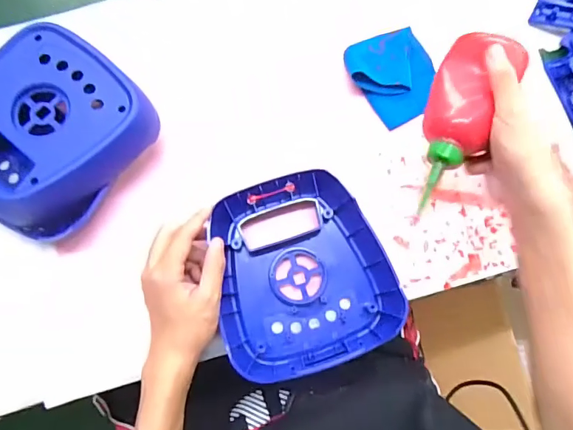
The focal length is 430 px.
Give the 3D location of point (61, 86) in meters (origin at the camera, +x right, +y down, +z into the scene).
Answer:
(-0.212, -0.122, 0.403)

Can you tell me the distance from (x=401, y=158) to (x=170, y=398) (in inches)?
12.95

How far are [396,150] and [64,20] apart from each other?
38.4 centimetres

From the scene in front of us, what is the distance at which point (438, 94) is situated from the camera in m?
0.39

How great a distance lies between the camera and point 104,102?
404mm

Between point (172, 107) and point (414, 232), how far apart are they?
0.947 ft

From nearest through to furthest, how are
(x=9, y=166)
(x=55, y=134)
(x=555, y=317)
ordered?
(x=555, y=317) < (x=55, y=134) < (x=9, y=166)

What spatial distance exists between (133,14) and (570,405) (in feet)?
1.84

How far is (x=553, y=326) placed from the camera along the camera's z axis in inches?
13.89

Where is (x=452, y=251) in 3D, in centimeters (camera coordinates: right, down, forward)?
(17.1, 3.8, 45.6)

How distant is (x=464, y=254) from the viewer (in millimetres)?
456

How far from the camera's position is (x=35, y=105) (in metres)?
0.41

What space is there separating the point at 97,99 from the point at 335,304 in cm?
30.2

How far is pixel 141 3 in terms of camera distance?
1.627 feet

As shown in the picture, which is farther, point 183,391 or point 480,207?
point 480,207

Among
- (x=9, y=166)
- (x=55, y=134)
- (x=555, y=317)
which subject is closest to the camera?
(x=555, y=317)

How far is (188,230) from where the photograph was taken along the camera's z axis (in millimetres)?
383

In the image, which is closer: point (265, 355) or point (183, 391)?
point (183, 391)

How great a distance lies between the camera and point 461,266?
17.86 inches

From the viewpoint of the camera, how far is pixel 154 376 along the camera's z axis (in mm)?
372

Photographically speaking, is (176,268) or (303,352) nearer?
(176,268)

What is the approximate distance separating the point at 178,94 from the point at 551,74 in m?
0.42

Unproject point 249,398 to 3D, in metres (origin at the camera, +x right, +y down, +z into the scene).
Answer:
(-0.045, 0.221, 0.523)
